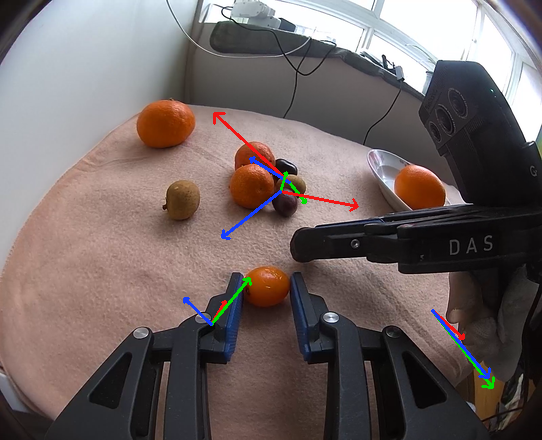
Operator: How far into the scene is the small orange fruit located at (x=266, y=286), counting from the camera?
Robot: Close to 0.109 metres.
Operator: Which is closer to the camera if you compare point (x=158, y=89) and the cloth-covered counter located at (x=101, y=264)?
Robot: The cloth-covered counter located at (x=101, y=264) is closest.
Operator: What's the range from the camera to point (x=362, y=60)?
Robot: 0.347 metres, roughly.
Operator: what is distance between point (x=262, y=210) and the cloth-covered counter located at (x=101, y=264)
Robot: It comes to 0.133 metres.
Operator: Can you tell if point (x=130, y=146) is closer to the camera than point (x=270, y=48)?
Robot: yes
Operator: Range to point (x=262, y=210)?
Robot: Approximately 0.175 metres.
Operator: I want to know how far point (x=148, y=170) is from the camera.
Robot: Roughly 0.180 metres from the viewpoint.
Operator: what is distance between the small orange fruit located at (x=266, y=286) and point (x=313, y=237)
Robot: roughly 0.039 metres
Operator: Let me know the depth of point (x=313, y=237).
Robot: Maybe 0.119 metres.
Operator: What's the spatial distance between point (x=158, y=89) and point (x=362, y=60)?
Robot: Looks like 0.462 metres.
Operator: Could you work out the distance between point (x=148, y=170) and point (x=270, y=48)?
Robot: Somewhere around 0.399 metres.
